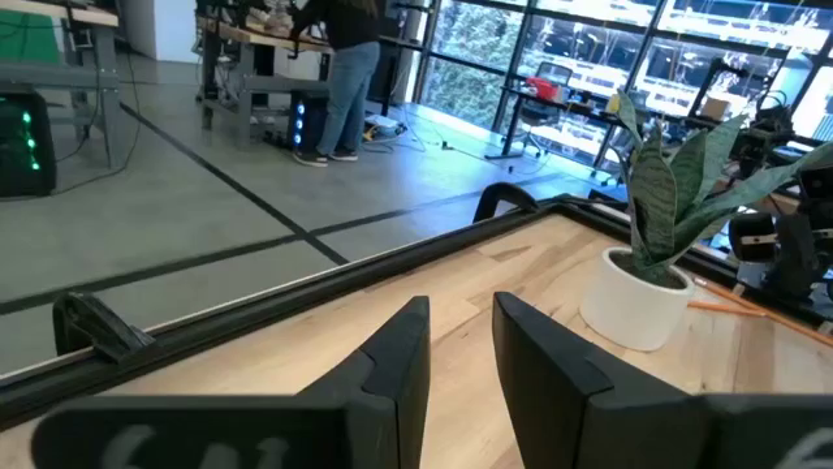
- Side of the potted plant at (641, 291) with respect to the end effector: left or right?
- Easy: right.
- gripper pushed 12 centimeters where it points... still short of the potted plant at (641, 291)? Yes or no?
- yes
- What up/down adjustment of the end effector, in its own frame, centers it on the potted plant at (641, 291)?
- Go 13.6 centimeters down.
